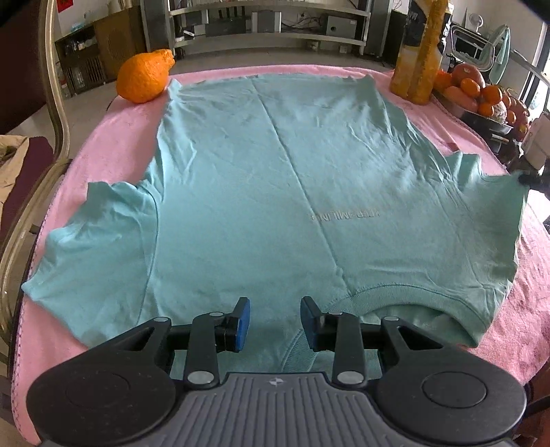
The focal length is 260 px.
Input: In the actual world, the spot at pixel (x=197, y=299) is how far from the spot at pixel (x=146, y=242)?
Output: 6.9 centimetres
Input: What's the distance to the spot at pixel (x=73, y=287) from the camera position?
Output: 16.3 centimetres
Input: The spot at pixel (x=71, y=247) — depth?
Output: 17.9 centimetres
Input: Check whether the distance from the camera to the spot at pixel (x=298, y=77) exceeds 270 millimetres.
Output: yes
